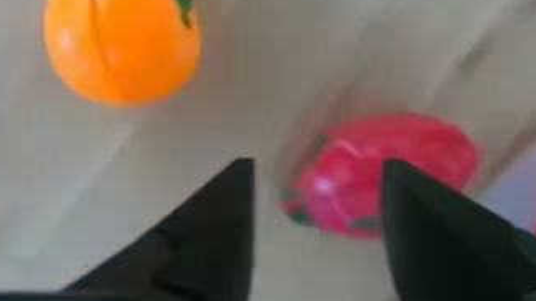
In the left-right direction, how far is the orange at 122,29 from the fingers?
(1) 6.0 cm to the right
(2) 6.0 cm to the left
(2) 6.0 cm to the left
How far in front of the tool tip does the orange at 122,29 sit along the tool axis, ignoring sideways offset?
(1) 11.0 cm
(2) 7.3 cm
(2) 7.3 cm
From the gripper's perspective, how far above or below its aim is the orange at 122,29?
1.6 cm up
